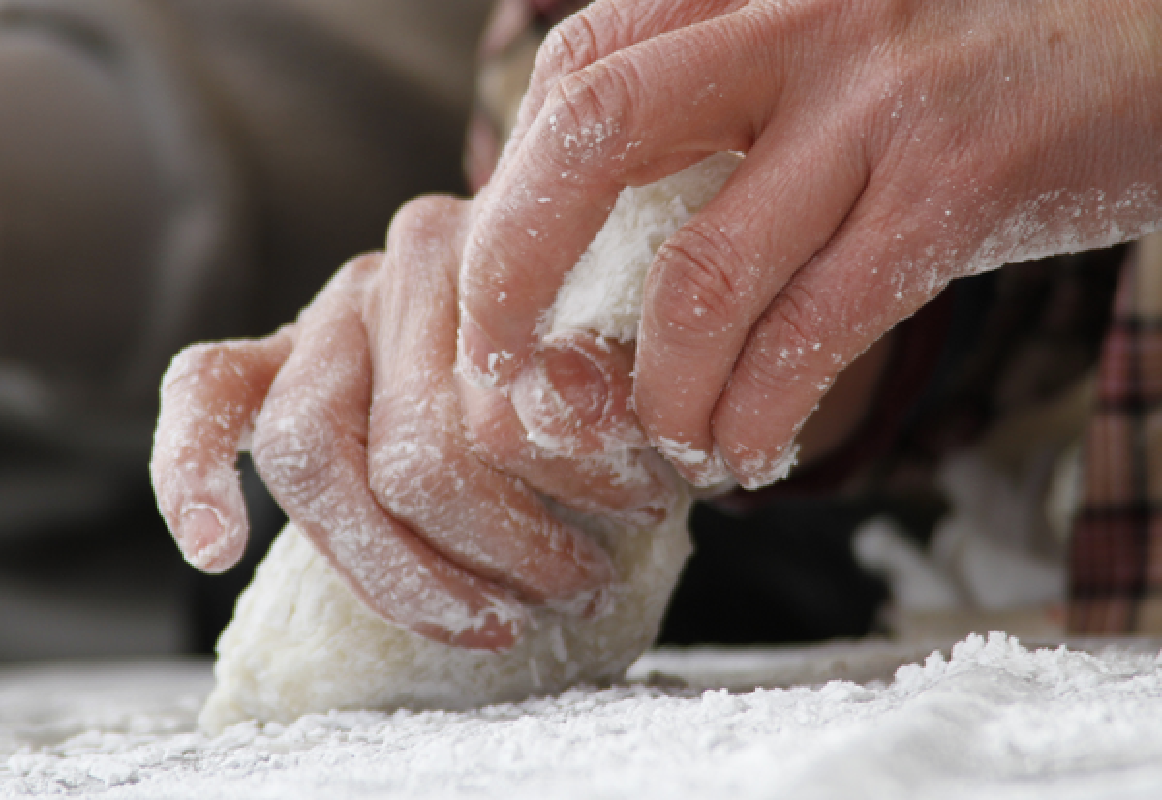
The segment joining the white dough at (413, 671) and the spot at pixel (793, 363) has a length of 3.9 inches.
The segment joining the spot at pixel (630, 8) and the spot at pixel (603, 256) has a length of 1.8 inches.
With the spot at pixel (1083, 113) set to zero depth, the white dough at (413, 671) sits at 1.6 inches.
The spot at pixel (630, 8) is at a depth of 10.2 inches.
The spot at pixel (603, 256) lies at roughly 11.0 inches from the camera.
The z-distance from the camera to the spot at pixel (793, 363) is 10.1 inches.
